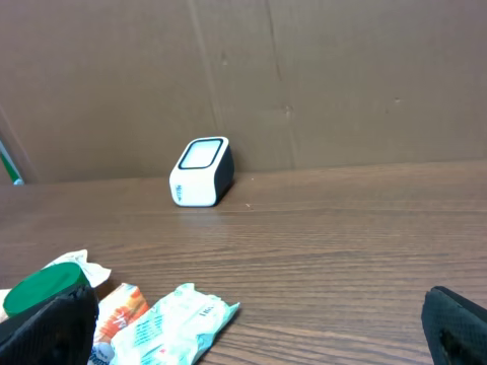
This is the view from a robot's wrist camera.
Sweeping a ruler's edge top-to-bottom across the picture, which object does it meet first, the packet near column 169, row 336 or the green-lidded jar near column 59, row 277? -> The green-lidded jar.
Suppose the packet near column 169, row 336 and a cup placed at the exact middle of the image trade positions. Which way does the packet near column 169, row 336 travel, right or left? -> Right.
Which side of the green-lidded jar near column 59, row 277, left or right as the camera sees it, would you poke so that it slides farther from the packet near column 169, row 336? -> Right.
